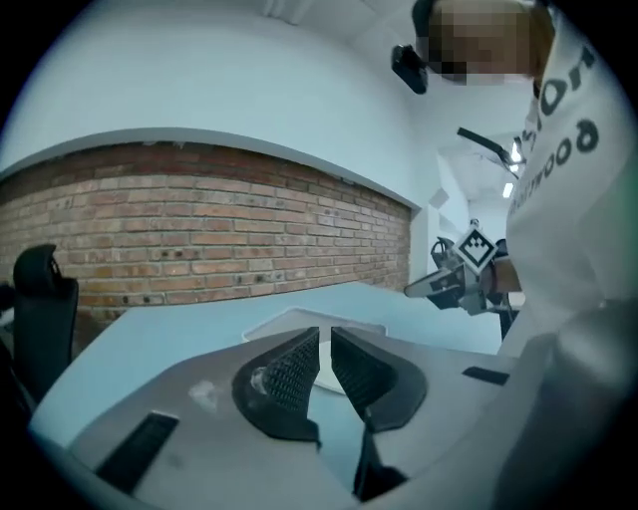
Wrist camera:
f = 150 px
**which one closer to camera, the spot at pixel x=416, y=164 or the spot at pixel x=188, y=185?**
The spot at pixel x=188, y=185.

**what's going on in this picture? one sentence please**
a fisheye view over a gripper with black textured fingers at a light blue table, with a brick wall behind it and a person in a white top with dark lettering on the right.

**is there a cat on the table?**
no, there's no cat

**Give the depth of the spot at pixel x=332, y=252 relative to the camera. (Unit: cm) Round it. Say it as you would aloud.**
Ninety centimetres.

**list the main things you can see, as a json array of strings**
["gripper with black fingers", "light blue table", "brick wall", "black chair", "person in a white top", "black and white square marker", "pale tray-like object"]

